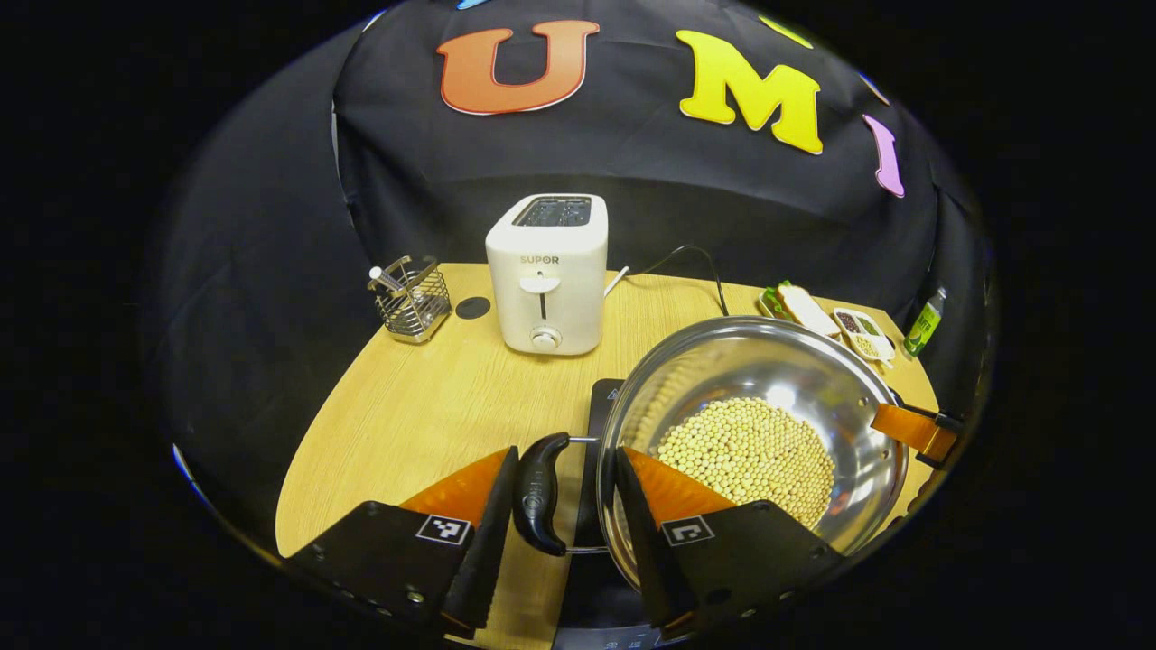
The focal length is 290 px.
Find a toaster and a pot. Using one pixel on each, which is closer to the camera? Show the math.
Toaster: pixel (547, 236), depth ≈ 24.0 cm
Pot: pixel (736, 355), depth ≈ 20.9 cm
Compare the depths: 20.9 < 24.0
Closer to the camera: pot
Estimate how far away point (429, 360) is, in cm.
31.6
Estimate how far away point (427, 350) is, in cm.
32.8
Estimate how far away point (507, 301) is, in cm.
27.8
